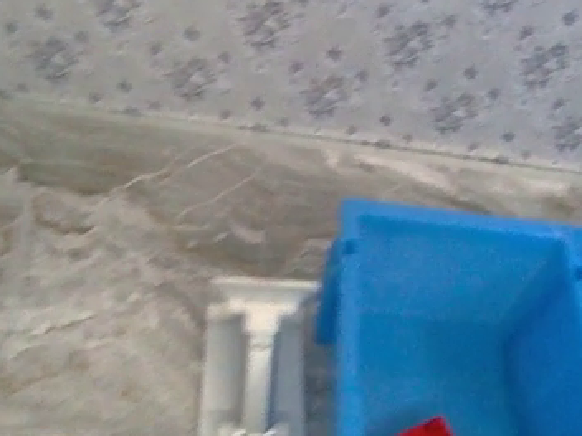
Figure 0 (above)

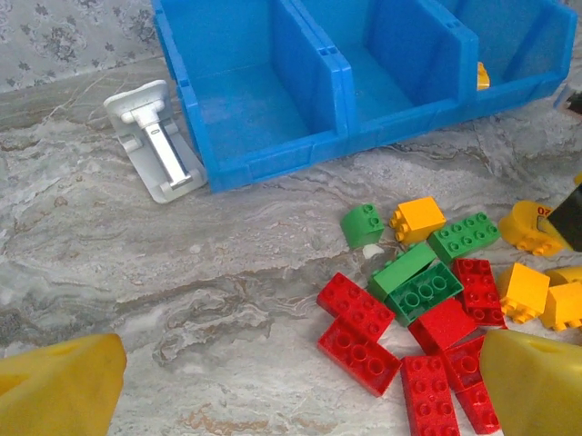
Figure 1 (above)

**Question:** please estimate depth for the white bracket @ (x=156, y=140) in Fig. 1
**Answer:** about 36 cm

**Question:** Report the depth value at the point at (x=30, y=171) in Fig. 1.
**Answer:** about 41 cm

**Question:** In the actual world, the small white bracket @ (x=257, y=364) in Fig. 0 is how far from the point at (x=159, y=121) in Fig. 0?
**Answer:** about 28 cm

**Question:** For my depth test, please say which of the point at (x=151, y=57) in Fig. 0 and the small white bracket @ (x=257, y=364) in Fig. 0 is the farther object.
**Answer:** the point at (x=151, y=57) in Fig. 0

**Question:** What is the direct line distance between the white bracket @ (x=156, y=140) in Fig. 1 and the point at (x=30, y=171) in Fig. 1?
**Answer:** about 18 cm

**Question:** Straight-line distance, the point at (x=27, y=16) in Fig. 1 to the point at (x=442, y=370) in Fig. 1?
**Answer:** about 62 cm

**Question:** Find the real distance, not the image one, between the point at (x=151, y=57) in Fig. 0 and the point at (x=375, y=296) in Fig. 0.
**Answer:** about 27 cm

